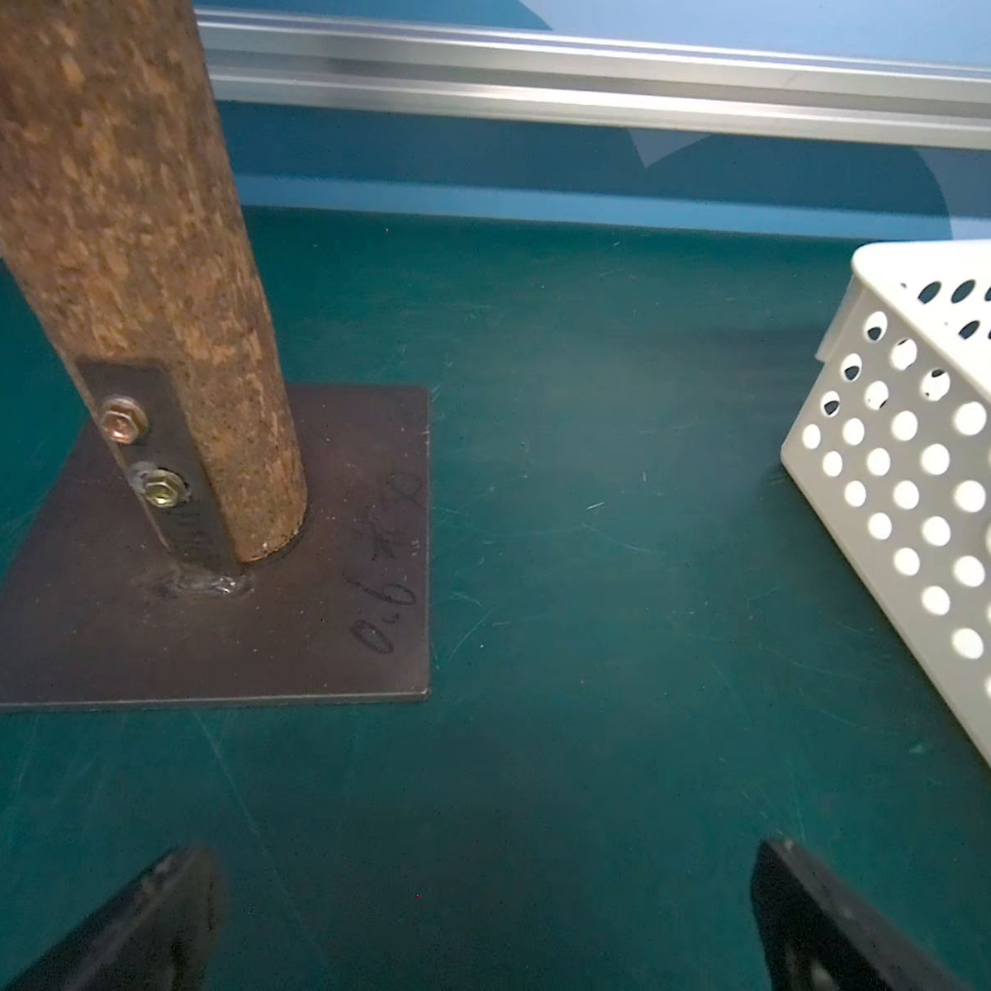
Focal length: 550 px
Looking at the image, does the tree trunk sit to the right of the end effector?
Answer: No
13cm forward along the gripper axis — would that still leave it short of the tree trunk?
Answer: No
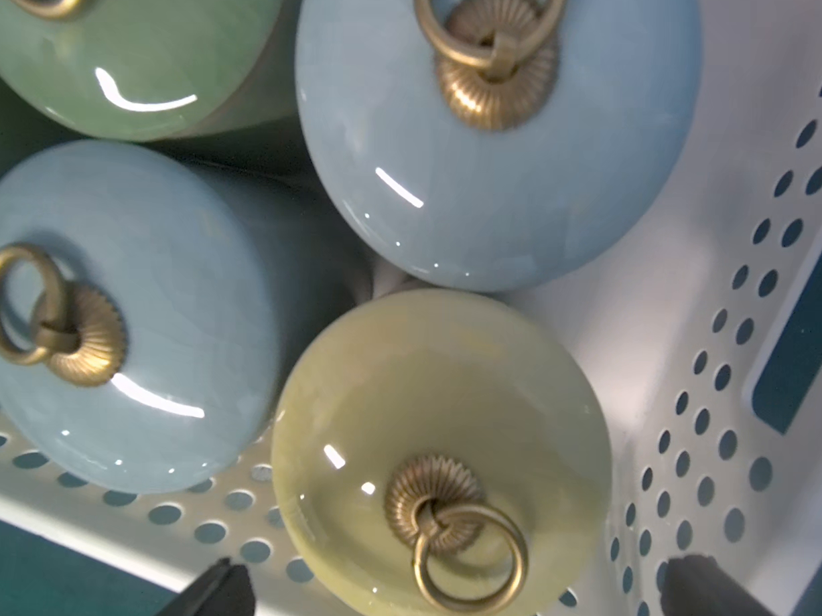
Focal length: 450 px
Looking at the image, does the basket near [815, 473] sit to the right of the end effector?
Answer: Yes
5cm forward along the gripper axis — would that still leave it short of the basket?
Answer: No
